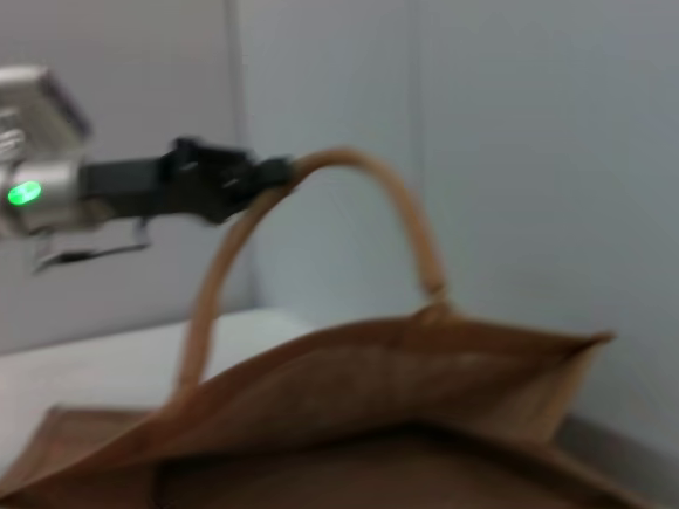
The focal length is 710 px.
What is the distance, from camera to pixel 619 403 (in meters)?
0.56

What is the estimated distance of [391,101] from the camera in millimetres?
753

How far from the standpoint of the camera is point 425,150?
0.72 m

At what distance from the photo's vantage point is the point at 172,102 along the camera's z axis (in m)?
1.03

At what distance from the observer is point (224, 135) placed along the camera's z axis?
3.551 ft

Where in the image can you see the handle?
(218, 281)

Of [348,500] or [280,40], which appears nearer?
[348,500]

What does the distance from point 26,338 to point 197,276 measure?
0.25 metres

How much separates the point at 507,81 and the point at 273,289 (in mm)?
608

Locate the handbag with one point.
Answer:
(364, 398)

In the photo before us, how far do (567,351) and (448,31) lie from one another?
0.32 meters

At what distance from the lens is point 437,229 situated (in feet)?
2.36

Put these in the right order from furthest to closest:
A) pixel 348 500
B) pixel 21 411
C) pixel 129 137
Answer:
pixel 129 137
pixel 21 411
pixel 348 500

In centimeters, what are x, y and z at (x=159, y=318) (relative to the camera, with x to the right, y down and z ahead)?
(-26.3, 9.4, 104.0)

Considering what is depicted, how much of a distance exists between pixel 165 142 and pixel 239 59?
6.63 inches

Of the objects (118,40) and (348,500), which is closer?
(348,500)

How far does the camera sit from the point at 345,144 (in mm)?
845

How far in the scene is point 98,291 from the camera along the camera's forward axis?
98.3 centimetres

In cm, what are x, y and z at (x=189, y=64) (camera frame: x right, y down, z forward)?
(-22.1, -27.9, 104.2)
